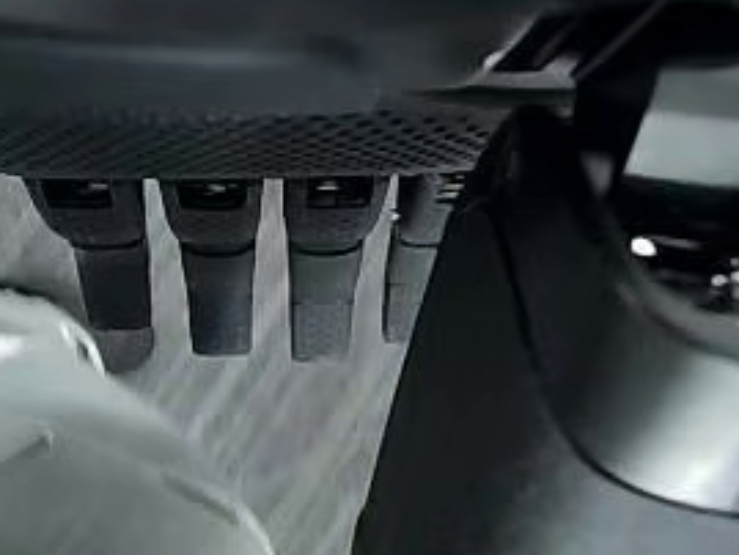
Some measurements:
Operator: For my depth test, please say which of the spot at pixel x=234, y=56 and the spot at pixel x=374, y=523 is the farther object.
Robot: Of the spot at pixel x=234, y=56 and the spot at pixel x=374, y=523, the more remote from the camera is the spot at pixel x=374, y=523.
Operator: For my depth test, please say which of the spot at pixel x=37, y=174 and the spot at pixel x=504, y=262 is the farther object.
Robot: Of the spot at pixel x=37, y=174 and the spot at pixel x=504, y=262, the more remote from the camera is the spot at pixel x=37, y=174.
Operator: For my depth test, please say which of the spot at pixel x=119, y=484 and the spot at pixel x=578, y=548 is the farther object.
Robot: Of the spot at pixel x=119, y=484 and the spot at pixel x=578, y=548, the more remote from the camera is the spot at pixel x=119, y=484.
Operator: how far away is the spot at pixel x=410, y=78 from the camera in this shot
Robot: The camera is separated from the spot at pixel x=410, y=78 by 65 mm.
